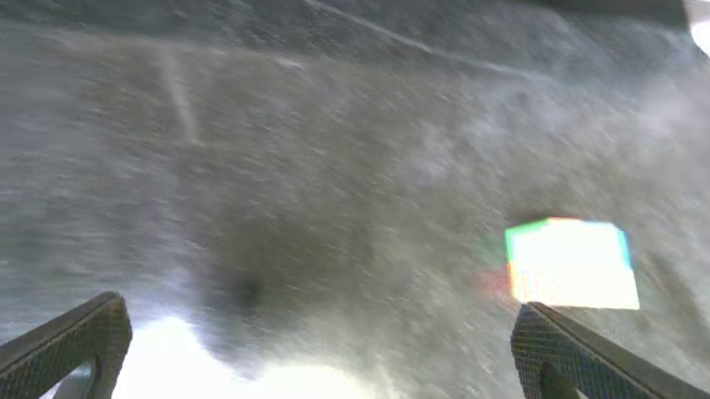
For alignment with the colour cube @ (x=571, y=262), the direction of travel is right.
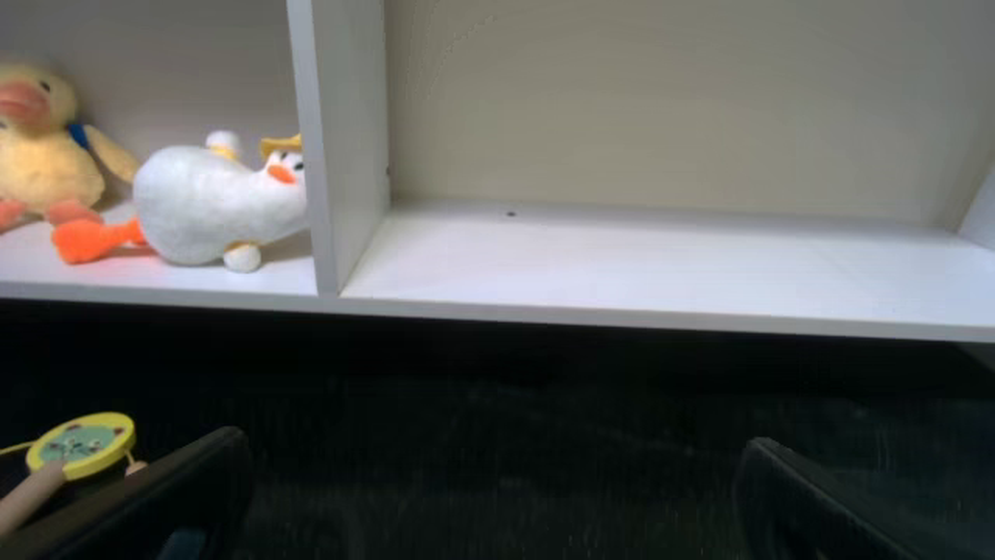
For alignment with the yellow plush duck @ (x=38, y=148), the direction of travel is left.
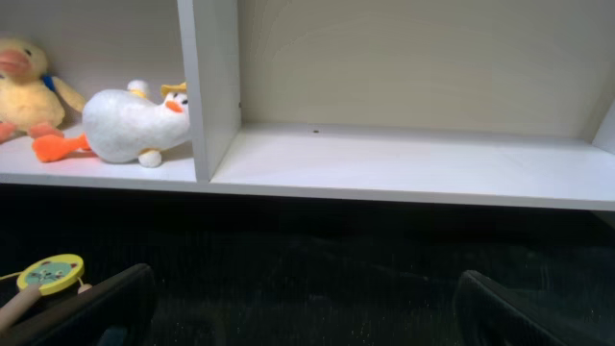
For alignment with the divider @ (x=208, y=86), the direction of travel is left.
